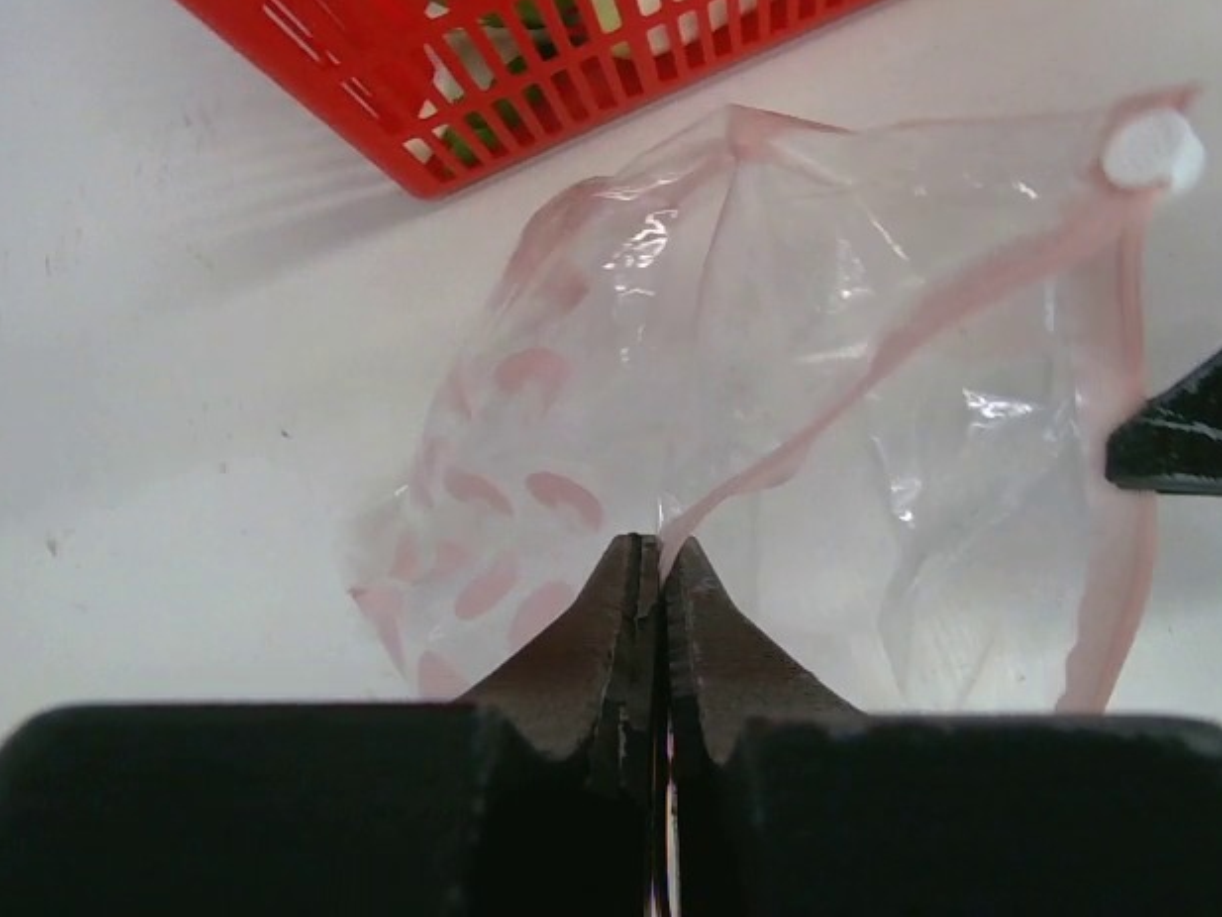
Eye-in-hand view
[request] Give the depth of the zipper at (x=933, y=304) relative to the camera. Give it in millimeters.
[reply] 364 mm.
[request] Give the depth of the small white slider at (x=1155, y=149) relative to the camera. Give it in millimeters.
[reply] 381 mm.
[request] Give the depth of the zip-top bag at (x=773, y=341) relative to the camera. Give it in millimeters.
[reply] 362 mm.
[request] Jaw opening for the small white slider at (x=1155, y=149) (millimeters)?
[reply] 43 mm.
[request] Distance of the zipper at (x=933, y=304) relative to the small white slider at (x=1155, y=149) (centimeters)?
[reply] 12.9 cm.
